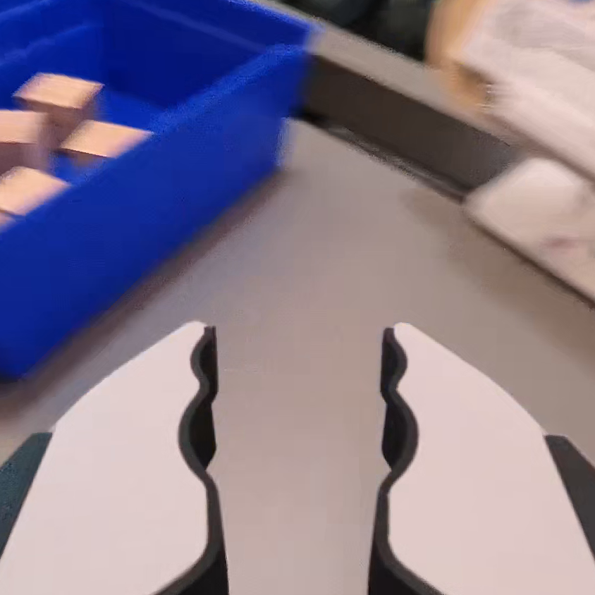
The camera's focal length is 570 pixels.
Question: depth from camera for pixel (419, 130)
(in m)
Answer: 0.526 metres

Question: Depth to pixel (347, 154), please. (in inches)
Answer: 19.3 inches

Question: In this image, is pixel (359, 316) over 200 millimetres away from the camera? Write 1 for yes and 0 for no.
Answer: 1

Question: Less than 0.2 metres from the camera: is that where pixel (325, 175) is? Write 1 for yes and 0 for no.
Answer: 0

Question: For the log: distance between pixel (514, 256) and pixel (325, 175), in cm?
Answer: 15.8 centimetres

